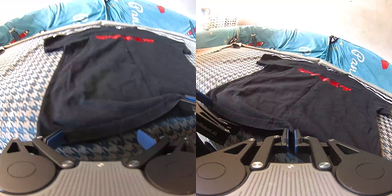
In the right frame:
Work out which of the black T-shirt at (297,97) and the spot at (255,61) is closer to the camera.
the black T-shirt at (297,97)

Say how much deeper the spot at (354,133) sits than the spot at (236,147). (in cm)
14.6 centimetres

Could you estimate how far the spot at (284,165) is from the camera in cm?
5.4 centimetres

which one closer to camera, the spot at (352,106) or the spot at (198,110)?
the spot at (198,110)

Please tell me the depth of the spot at (343,43) as seen from the camera. (in cm)
53.4 centimetres

Find the distance between the spot at (343,43) and the black T-shirt at (297,97). (in cm)
46.4 centimetres

